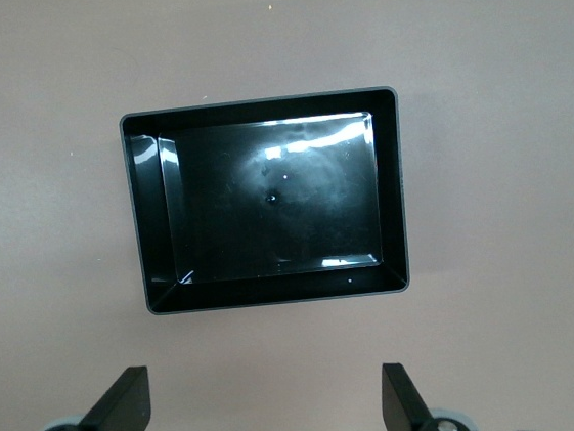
Looking at this photo, what's the depth of the spot at column 341, row 377 in cm? Digits only.
59.6
Give the depth of the spot at column 311, row 10 relative to the camera. Give it in cm. Digits only.
54.4
i need the depth for the spot at column 437, row 56
Give it in cm. Digits only.
54.6
From the camera, how far is the spot at column 320, row 136 in cm? Digits only.
56.2
Looking at this photo, what's the depth of the spot at column 186, row 173 in cm? Digits only.
57.1
